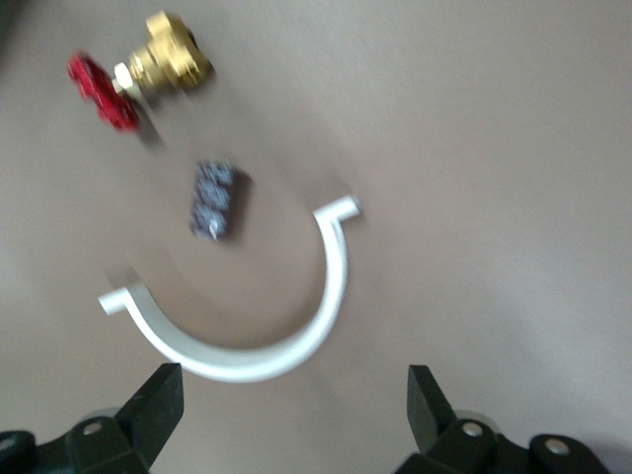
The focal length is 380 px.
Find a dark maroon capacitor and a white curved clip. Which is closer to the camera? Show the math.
Dark maroon capacitor: at (220, 182), depth: about 24.5 cm
White curved clip: at (222, 364), depth: about 27.4 cm
Comparison: 24.5 < 27.4
Answer: dark maroon capacitor
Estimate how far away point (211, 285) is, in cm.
28.7
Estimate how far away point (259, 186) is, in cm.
26.6
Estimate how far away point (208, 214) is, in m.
0.248
